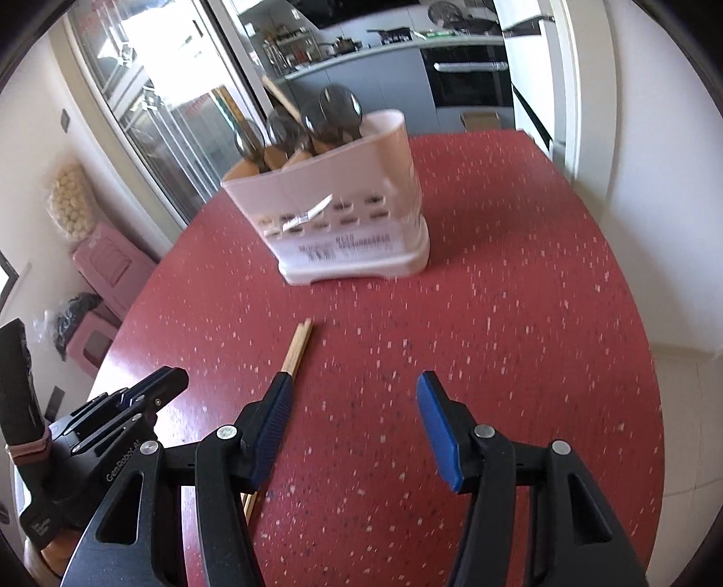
Depth-wise, of pixel (269, 104) and the chopsticks at pixel (298, 348), the nearer is the chopsticks at pixel (298, 348).
Of the pair pixel (336, 117) and pixel (527, 366), the one farther out is pixel (336, 117).
The distance between the lens and pixel (510, 220) is ten inches.
The distance from the camera to pixel (504, 91) exceeds that to pixel (408, 295) by thirty-five inches.
The distance of pixel (510, 220) from the chopsticks at pixel (298, 348) is about ten inches.
